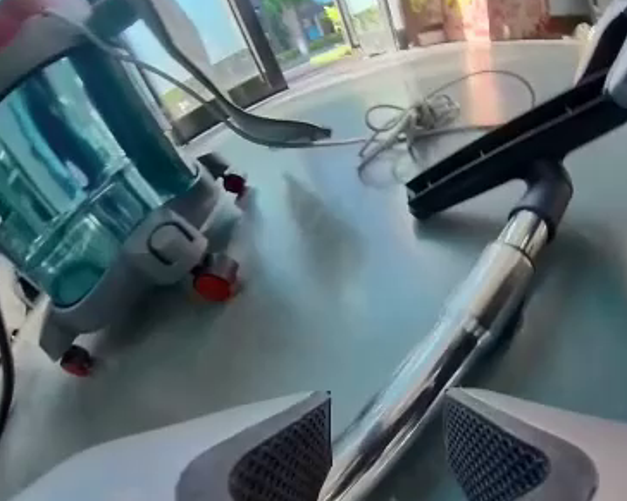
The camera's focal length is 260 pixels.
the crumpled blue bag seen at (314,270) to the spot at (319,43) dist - crumpled blue bag not found
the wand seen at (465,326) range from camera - 12.7 centimeters
